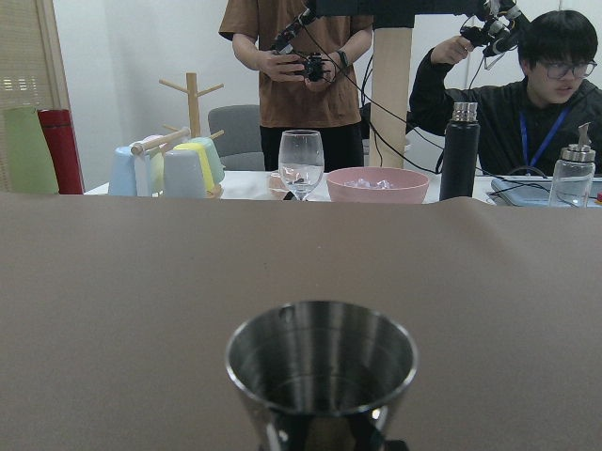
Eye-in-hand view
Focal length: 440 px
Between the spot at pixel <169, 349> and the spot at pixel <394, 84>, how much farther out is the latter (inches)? Close to 33.4 inches.
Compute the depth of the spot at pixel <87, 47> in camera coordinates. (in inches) Roughly 95.6 inches.
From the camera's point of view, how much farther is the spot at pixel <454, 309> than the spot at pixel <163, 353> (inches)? The spot at pixel <454, 309> sits 2.2 inches further back.
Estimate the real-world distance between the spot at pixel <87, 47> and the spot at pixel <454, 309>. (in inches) The distance is about 105.5 inches.
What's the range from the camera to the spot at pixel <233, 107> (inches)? 88.0 inches.
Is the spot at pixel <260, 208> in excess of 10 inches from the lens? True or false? true
